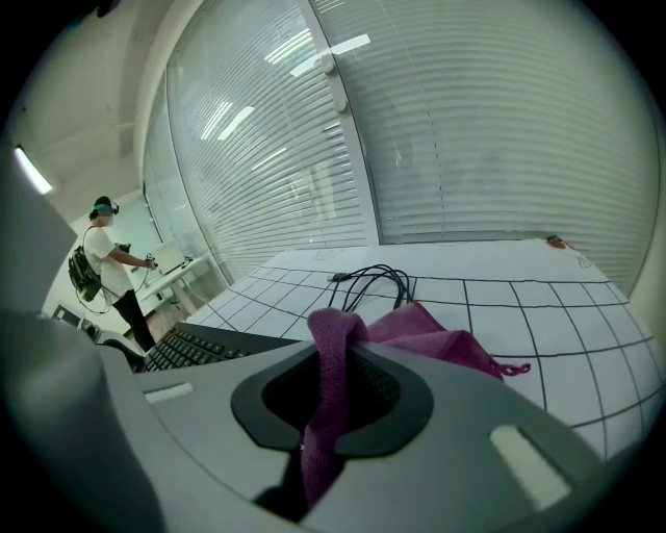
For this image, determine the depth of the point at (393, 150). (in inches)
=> 11.6
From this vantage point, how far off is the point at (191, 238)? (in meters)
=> 1.111
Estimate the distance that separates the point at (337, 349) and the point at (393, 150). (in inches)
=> 15.4
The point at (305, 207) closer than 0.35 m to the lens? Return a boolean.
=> false
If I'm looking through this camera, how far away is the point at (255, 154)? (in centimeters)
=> 44.1
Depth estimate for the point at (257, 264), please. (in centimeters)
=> 75.4
